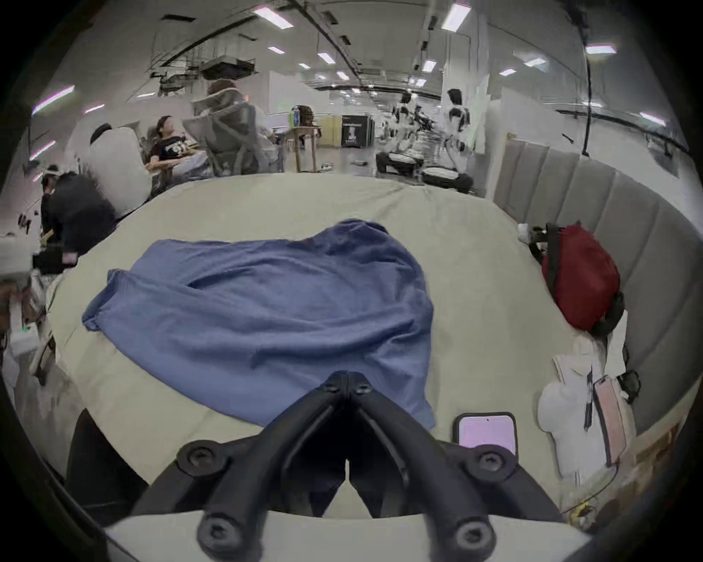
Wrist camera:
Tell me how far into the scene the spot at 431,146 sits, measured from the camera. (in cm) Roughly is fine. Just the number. 298
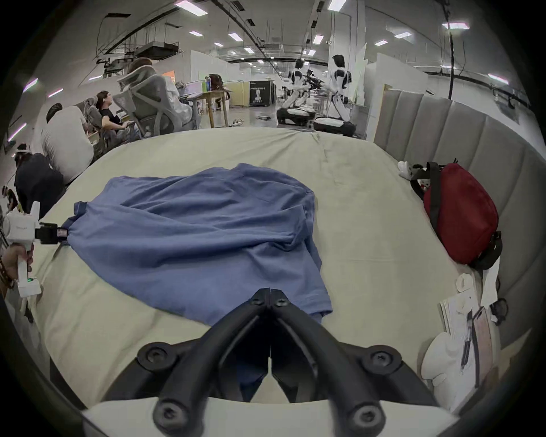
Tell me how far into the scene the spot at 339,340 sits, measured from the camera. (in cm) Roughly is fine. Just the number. 13
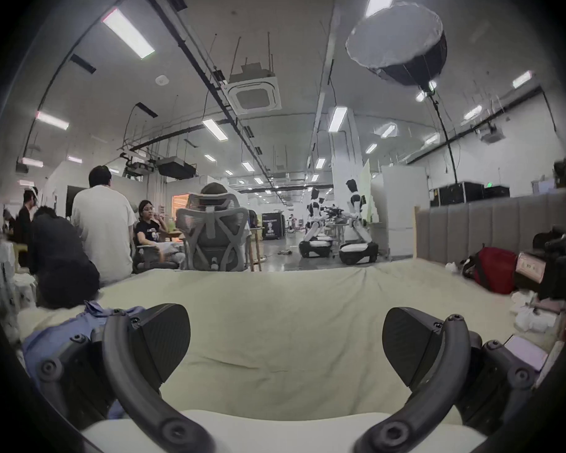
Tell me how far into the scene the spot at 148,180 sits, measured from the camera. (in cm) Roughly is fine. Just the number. 585
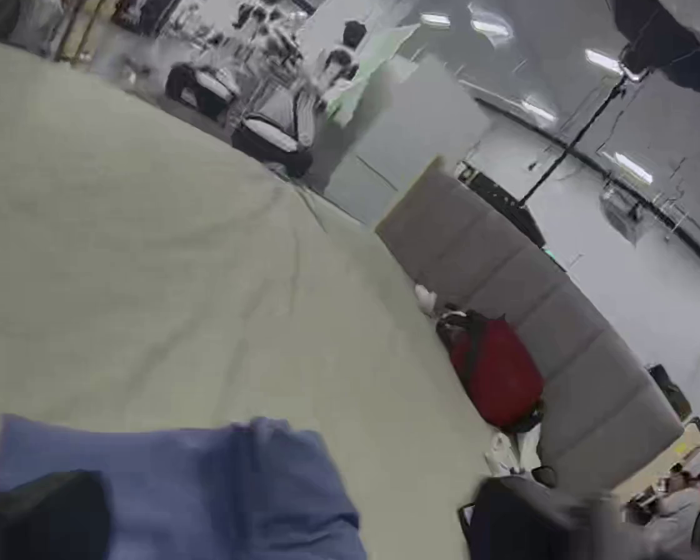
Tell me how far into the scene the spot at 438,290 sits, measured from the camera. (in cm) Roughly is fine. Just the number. 106
